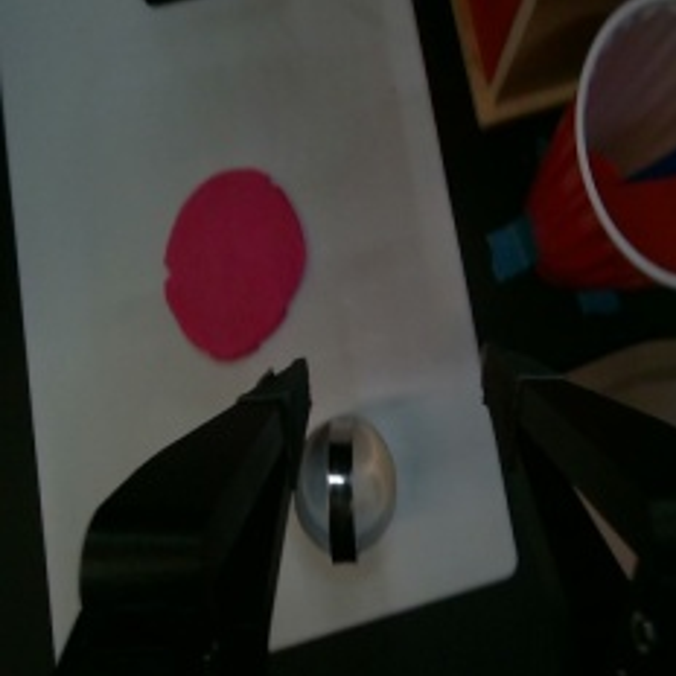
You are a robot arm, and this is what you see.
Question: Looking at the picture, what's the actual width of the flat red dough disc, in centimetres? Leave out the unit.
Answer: 8.1

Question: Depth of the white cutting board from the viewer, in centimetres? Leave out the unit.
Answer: 27.7

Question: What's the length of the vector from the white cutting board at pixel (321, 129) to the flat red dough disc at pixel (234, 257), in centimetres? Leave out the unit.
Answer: 7.8

